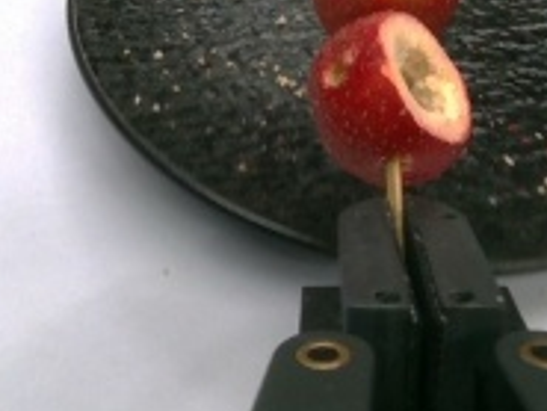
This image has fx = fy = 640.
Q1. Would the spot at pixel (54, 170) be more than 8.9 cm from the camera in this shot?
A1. yep

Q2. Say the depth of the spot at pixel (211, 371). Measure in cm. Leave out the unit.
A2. 15.3

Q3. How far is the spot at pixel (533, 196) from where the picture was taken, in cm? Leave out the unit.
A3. 17.1

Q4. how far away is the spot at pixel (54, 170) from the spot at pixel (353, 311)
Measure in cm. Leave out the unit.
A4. 13.1

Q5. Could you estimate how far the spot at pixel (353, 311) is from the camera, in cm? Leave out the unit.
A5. 7.7

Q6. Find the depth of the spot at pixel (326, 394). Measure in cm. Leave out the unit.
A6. 6.4

